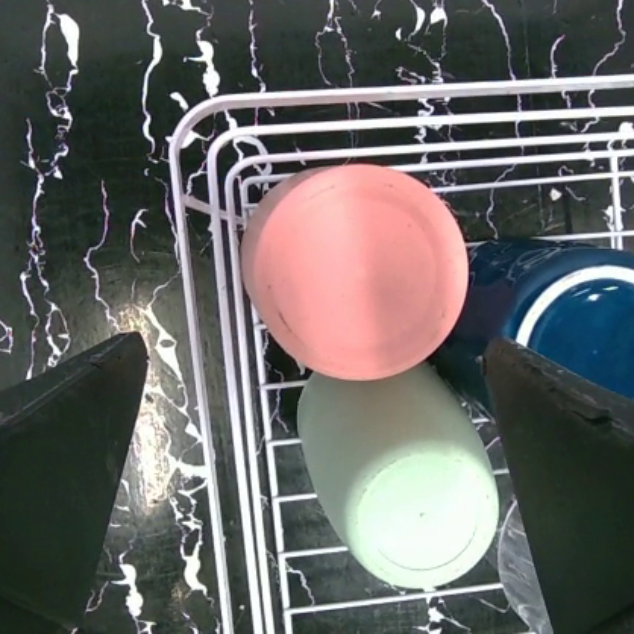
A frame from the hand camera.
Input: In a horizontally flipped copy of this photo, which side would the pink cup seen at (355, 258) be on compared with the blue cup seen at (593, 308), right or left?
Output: right
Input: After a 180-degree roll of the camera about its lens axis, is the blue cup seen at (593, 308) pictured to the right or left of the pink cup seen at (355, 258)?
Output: left
